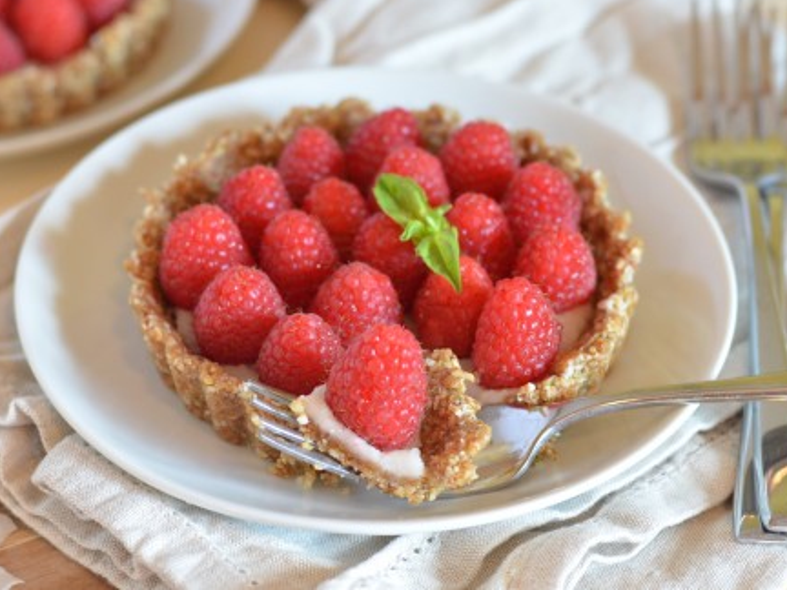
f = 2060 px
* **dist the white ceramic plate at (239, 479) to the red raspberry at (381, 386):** 4.1 centimetres
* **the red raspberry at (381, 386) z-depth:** 39.4 centimetres
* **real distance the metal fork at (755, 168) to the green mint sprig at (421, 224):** 11.4 centimetres
